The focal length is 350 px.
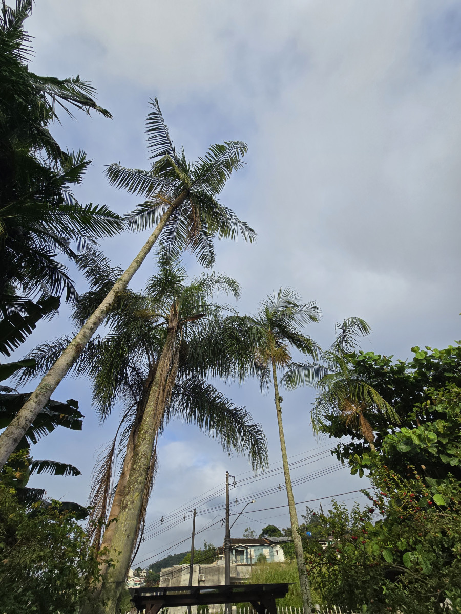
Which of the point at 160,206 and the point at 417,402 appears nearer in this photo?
the point at 417,402

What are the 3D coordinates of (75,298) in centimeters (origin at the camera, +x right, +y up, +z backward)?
(-442, 24, -989)

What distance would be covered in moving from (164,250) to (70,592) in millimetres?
7540

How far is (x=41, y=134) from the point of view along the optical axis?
7254 millimetres

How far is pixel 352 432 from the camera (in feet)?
20.8

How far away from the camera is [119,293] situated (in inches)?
273

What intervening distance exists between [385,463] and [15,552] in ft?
15.0

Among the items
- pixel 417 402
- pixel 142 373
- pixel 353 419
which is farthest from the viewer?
pixel 142 373

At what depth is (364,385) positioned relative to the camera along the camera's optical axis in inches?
243

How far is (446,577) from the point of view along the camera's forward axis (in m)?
3.13

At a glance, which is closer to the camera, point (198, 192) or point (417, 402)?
point (417, 402)

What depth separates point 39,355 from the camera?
9.29m

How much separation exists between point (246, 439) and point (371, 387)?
14.9 feet

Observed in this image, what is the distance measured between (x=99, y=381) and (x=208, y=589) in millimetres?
5062

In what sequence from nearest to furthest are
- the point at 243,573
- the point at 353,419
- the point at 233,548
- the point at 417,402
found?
the point at 417,402, the point at 353,419, the point at 243,573, the point at 233,548

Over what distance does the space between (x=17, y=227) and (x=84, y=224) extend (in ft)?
7.60

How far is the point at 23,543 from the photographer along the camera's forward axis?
12.4ft

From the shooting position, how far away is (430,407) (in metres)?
4.80

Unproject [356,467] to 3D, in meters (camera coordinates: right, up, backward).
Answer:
(1.85, -2.37, -5.10)

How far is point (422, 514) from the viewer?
11.6 feet

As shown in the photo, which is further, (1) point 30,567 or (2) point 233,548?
(2) point 233,548

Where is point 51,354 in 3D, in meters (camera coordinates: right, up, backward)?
(-4.80, -1.27, -9.32)

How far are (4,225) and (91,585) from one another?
590cm
